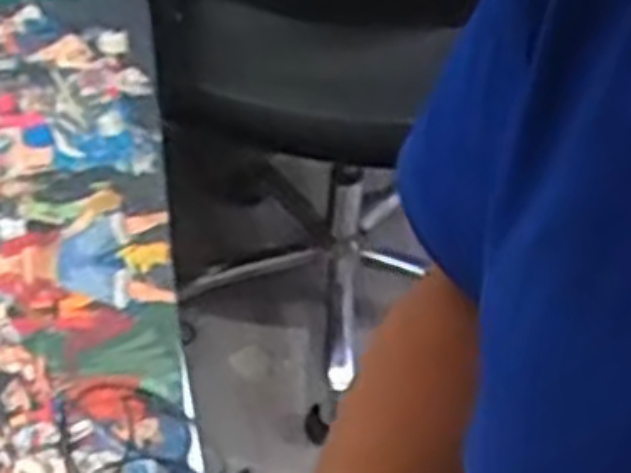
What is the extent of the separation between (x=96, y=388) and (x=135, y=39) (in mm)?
374

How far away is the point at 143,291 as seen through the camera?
794 millimetres

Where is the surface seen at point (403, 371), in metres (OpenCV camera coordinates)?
(0.035, 0.055, 0.459)

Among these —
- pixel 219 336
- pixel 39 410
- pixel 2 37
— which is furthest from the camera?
pixel 219 336

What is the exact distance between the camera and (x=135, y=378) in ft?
2.440

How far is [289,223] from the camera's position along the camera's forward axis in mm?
2028

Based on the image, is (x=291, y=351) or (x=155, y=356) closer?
(x=155, y=356)

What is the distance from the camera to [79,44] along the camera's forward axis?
3.189 ft

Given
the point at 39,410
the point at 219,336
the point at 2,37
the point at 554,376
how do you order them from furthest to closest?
1. the point at 219,336
2. the point at 2,37
3. the point at 39,410
4. the point at 554,376

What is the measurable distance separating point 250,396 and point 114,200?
2.831 ft

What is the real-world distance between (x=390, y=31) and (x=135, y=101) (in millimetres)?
444

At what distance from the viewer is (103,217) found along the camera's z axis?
84.5 centimetres

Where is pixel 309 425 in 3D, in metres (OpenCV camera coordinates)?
(-0.009, 0.274, 1.629)

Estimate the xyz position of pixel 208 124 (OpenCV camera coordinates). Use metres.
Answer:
(-0.139, -0.144, 1.460)

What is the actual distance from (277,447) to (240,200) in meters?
0.544

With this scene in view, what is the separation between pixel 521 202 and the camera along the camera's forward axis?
0.950 ft

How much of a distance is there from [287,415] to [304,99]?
22.36 inches

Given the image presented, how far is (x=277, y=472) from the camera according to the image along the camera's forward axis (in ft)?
4.969

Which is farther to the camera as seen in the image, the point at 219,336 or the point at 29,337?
the point at 219,336

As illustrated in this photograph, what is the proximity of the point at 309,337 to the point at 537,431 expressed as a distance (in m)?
1.533

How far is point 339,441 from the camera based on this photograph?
447mm

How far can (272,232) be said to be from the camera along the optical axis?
6.572 feet

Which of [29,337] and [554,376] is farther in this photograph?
[29,337]
